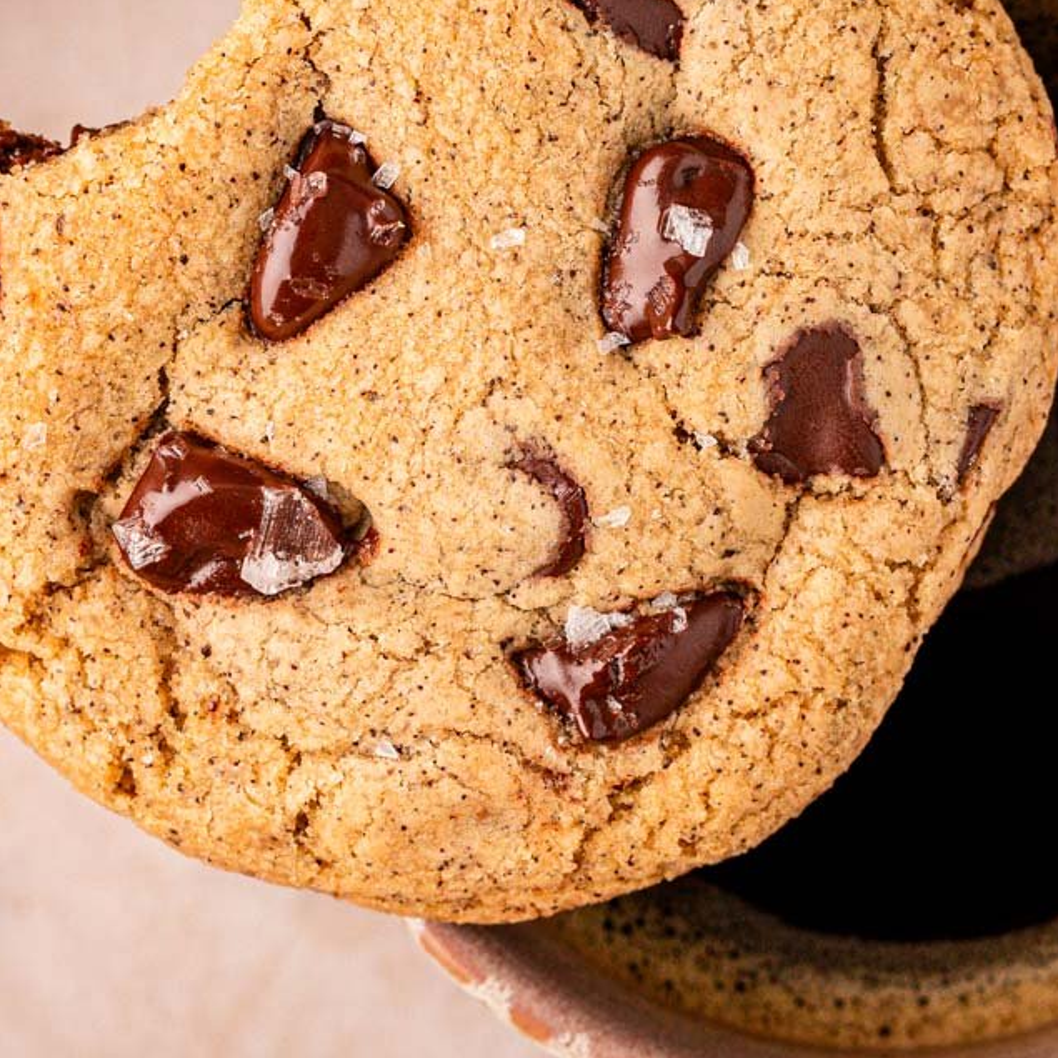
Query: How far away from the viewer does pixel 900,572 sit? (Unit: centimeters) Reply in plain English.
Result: About 27 cm.
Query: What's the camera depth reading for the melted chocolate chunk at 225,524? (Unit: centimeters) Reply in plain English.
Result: It's about 27 cm away.
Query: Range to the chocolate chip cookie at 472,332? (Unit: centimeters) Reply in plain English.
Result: Somewhere near 27 cm.
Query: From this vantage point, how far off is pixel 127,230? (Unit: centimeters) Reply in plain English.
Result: It's about 27 cm away.
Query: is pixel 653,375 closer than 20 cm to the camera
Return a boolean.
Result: False
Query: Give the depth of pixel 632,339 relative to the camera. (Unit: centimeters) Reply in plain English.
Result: Close to 27 cm.
